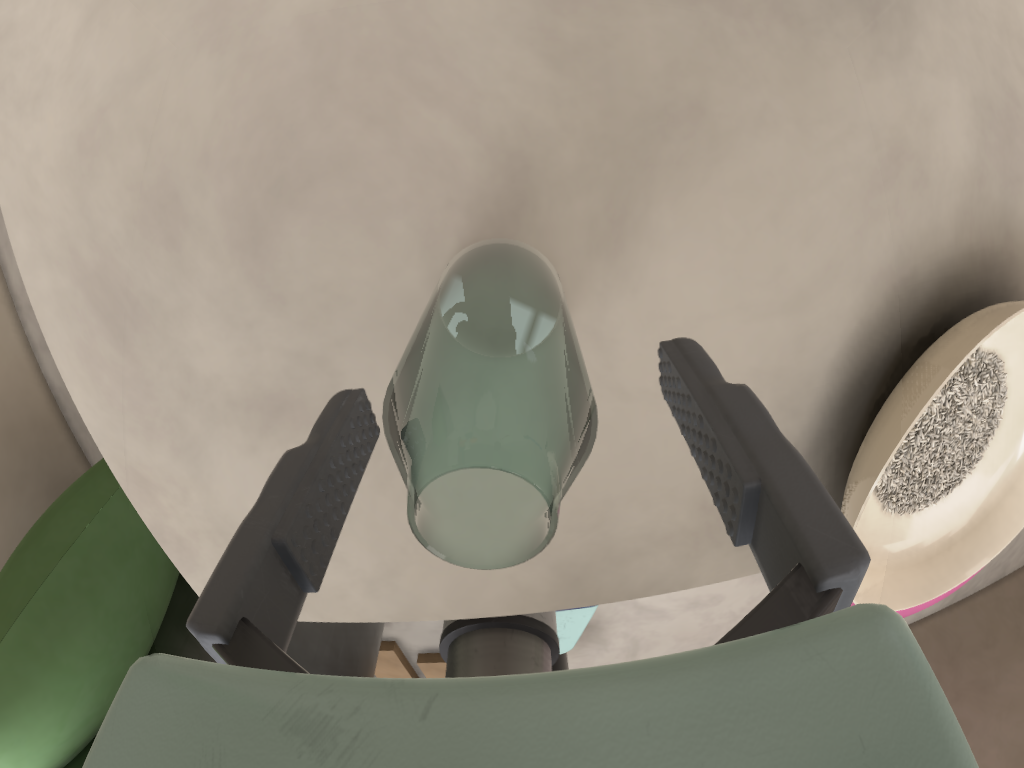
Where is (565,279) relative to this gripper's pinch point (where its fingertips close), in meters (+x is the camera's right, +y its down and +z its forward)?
(0.027, -0.055, 0.115)

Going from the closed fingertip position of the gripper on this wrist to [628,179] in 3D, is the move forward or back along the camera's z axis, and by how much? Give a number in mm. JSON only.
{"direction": "forward", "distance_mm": 90}

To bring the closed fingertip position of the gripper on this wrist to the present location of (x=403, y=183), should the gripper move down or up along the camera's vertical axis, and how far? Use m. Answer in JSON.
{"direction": "up", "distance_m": 0.100}

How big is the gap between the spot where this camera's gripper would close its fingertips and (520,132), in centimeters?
14.4

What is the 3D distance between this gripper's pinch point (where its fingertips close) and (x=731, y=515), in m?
0.070

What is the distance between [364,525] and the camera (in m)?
0.333

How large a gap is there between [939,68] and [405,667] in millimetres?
1773

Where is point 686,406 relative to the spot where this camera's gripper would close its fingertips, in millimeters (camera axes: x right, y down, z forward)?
(39, 4, -27)

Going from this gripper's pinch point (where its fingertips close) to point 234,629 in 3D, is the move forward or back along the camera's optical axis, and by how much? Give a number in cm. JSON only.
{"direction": "back", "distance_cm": 7.0}

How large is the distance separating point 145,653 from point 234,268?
795 mm

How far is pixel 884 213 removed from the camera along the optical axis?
0.732ft

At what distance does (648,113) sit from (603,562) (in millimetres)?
299

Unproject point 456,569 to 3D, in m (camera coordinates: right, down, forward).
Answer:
(-0.042, 0.139, 0.354)

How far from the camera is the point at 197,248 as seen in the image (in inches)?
9.36

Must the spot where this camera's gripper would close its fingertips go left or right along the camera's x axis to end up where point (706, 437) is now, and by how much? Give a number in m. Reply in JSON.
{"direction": "right", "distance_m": 0.038}

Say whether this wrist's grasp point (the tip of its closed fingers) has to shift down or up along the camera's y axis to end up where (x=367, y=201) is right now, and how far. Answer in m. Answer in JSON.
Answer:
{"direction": "up", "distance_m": 0.093}

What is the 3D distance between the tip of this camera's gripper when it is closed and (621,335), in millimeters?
145

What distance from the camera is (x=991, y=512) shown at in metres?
0.297

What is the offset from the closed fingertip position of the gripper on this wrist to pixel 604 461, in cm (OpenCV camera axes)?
(5.8, 4.7, 16.9)

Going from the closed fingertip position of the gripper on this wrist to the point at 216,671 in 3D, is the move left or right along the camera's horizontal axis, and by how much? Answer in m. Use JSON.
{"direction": "left", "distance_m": 0.032}
